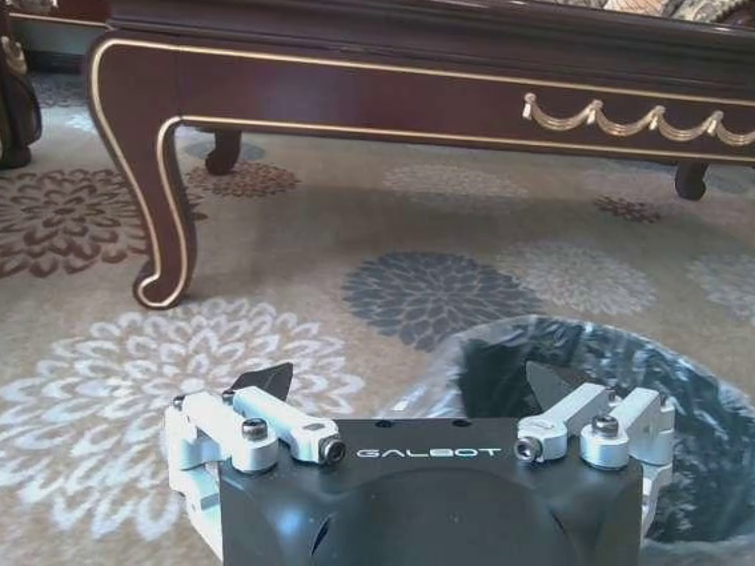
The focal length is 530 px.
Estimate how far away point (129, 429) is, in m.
0.624
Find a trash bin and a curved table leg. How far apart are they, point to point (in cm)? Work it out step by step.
Trash bin: pixel (730, 509), depth ≈ 34.0 cm
Curved table leg: pixel (132, 76), depth ≈ 69.3 cm
Gap across the image ≈ 69.0 cm
Depth gap = 69.3 - 34.0 = 35.3 cm
Straight-line distance = √(gap across the image² + depth gap²) = √(69.0² + 35.3²) = 77.5 cm
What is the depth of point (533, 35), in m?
0.734
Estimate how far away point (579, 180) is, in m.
1.820
